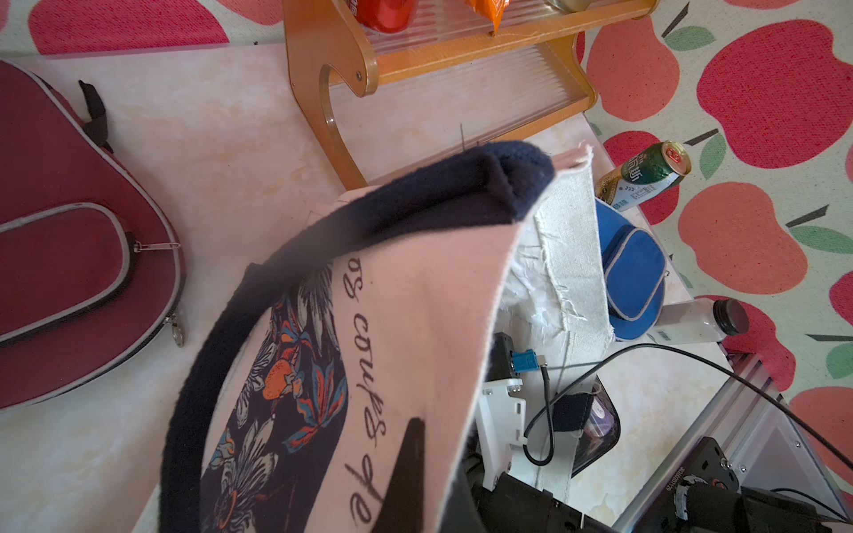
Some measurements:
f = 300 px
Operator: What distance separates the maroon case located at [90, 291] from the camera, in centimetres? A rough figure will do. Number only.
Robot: 23
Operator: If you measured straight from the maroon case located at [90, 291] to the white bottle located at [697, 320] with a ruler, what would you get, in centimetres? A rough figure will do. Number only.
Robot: 65
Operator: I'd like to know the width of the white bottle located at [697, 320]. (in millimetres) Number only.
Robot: 55
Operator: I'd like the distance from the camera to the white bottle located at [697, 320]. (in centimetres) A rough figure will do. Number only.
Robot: 40
